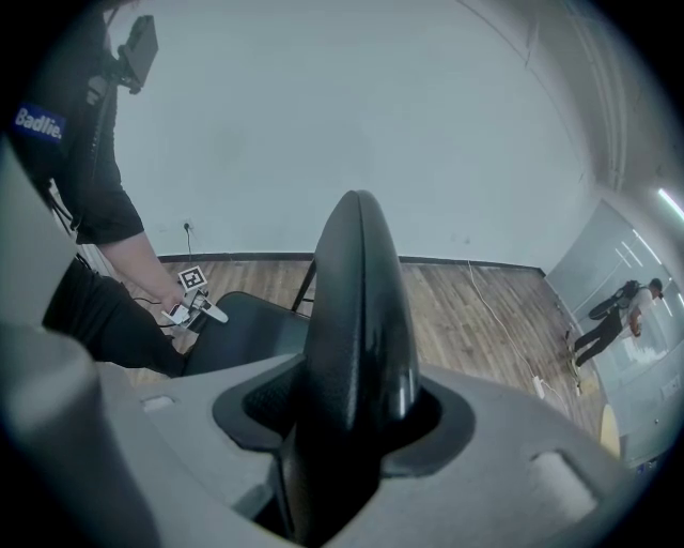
Out of the surface at x=439, y=303 and the surface at x=470, y=268, which is closer in? The surface at x=439, y=303.
Out of the surface at x=429, y=329 and the surface at x=295, y=264, which is closer in? The surface at x=429, y=329.
Out of the surface at x=456, y=195 and the surface at x=280, y=188, which is closer in? The surface at x=280, y=188.
